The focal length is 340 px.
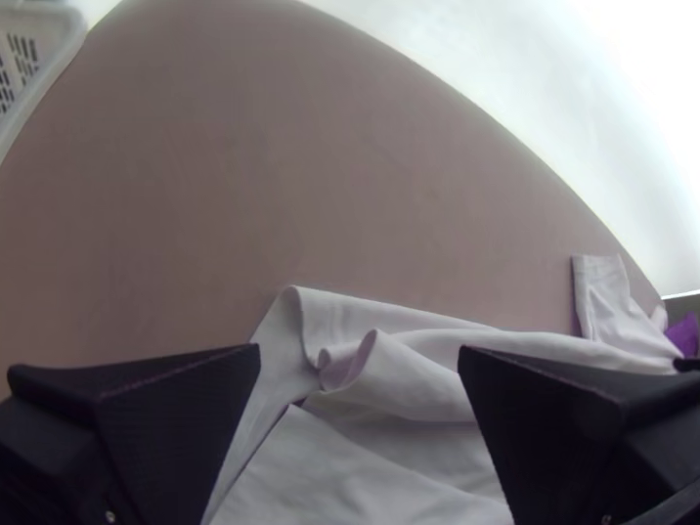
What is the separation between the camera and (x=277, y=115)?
23.8 centimetres

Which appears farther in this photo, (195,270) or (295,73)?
(295,73)

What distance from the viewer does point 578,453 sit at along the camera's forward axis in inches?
1.87

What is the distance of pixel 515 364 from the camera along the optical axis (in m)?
0.07

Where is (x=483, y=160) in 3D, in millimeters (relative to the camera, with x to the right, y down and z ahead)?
(141, -109, 328)

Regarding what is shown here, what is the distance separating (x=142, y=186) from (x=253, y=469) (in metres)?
0.20

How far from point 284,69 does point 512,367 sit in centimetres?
27.4

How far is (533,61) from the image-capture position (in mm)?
368

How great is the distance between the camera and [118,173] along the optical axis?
0.18 metres

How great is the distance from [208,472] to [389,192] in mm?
236

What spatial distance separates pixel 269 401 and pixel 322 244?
0.365 feet

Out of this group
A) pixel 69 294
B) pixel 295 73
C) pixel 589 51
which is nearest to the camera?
pixel 69 294

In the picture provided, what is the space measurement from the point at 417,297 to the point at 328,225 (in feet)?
0.29

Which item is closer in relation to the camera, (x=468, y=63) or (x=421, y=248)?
(x=421, y=248)

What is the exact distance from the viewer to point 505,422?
0.08 metres

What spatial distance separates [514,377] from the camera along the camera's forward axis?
7.4cm

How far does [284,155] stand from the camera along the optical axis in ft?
0.77

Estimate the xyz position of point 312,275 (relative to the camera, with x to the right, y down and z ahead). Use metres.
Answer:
(-0.025, 0.009, 0.227)

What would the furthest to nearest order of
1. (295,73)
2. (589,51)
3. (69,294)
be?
(589,51), (295,73), (69,294)

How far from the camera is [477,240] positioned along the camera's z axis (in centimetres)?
29.9

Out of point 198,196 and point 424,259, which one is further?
point 424,259

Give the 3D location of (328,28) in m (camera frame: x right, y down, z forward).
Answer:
(-0.022, -0.234, 0.279)

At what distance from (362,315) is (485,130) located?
0.26m
